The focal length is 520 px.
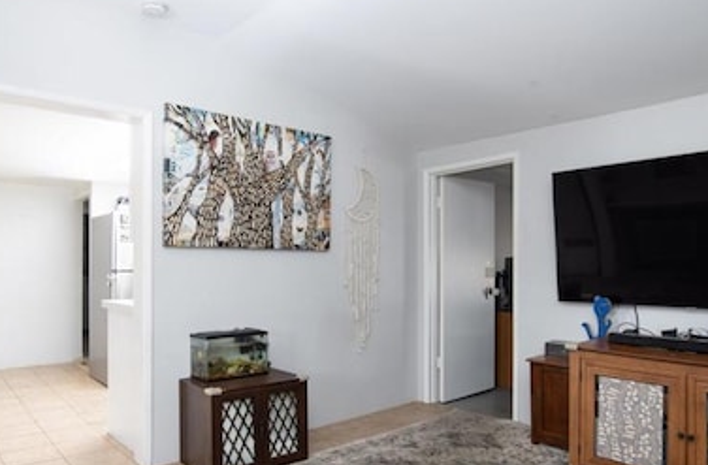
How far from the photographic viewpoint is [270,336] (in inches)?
138

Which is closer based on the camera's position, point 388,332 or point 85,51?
point 85,51

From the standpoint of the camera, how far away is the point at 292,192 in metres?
3.64

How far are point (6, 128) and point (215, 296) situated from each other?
7.28ft

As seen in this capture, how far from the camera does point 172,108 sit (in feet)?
10.2

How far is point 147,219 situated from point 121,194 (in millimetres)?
3384

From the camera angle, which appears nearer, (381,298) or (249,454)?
(249,454)

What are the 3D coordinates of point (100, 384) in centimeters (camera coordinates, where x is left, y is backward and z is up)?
(259, -497, -156)

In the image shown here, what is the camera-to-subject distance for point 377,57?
10.9 feet

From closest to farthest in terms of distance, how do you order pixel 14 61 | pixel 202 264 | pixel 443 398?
pixel 14 61 → pixel 202 264 → pixel 443 398

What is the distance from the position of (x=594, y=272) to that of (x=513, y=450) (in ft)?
4.17

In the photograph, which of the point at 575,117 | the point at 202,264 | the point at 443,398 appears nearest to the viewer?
the point at 202,264

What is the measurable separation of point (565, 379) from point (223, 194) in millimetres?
2471

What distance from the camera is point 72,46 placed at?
2769 mm

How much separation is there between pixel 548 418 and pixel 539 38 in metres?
2.30

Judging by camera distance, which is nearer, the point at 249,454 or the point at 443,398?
the point at 249,454

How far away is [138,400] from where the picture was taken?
9.79ft

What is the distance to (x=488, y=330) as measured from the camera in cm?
505

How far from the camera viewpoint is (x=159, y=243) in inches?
117

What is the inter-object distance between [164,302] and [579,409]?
95.7 inches

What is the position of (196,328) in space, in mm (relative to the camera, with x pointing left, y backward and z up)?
(983, -3115, -600)

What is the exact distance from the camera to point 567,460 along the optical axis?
10.6 feet

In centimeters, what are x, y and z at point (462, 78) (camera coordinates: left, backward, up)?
(-65, -343, 94)
